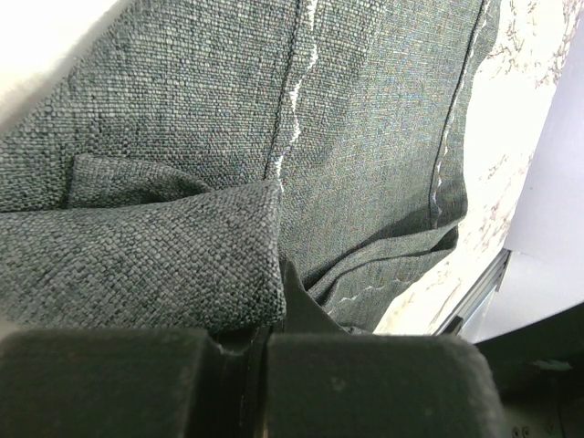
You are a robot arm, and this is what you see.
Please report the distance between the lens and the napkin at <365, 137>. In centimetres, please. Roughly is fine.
Depth: 17 centimetres.
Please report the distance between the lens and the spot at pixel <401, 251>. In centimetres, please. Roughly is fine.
Depth: 23 centimetres.
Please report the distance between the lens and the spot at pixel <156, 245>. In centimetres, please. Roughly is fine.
Depth: 8 centimetres.
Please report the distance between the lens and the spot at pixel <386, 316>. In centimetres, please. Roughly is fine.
Depth: 29 centimetres.
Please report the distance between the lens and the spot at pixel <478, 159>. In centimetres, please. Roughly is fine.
Depth: 33 centimetres.
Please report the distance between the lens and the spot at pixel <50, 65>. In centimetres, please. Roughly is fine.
Depth: 8 centimetres.
